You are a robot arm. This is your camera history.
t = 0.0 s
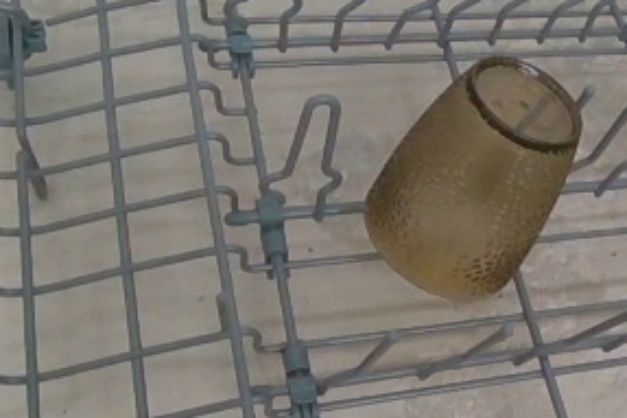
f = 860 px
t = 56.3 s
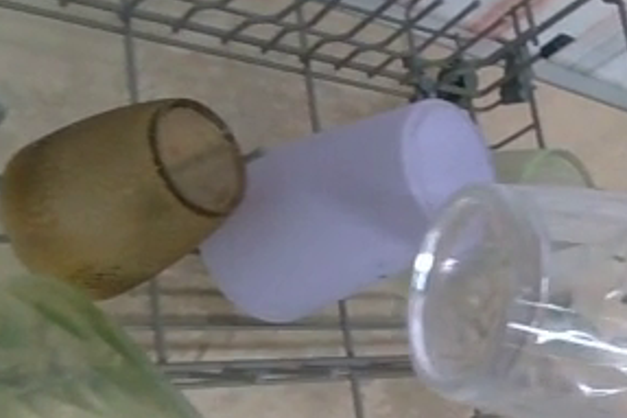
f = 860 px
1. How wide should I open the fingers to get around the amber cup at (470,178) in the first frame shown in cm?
6.6 centimeters
